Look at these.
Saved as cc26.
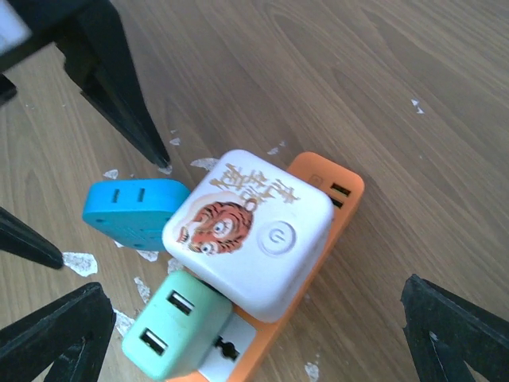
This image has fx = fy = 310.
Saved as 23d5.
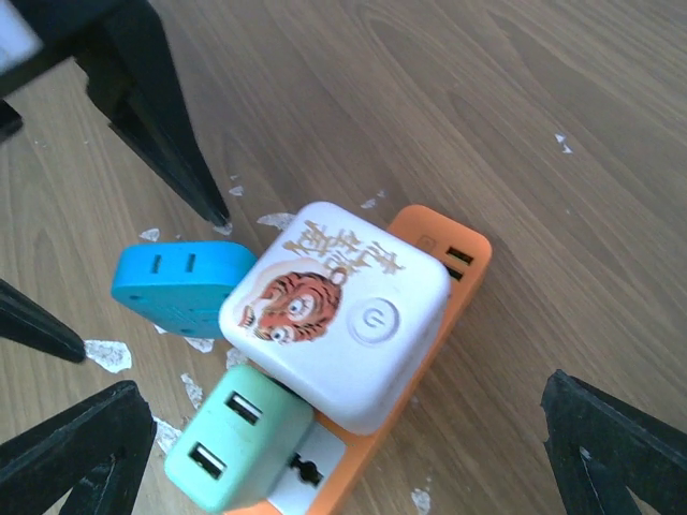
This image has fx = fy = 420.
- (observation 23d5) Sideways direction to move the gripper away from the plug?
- right
